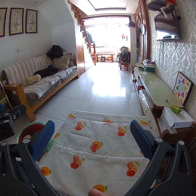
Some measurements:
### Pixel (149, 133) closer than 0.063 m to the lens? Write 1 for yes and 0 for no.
0

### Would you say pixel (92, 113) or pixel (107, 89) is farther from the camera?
Between pixel (92, 113) and pixel (107, 89), the greater distance from the camera belongs to pixel (107, 89).

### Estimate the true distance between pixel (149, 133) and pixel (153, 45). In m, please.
The 3D distance between pixel (149, 133) and pixel (153, 45) comes to 2.171 m.

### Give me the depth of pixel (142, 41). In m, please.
The distance from the camera to pixel (142, 41) comes out to 2.164 m.

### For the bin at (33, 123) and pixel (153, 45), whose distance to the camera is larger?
In this photo, of the bin at (33, 123) and pixel (153, 45), the more distant one is pixel (153, 45).

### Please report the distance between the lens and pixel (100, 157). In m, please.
Measured from the camera, pixel (100, 157) is 0.359 m away.

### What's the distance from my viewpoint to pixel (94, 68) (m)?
The scene depth at pixel (94, 68) is 3.620 m.

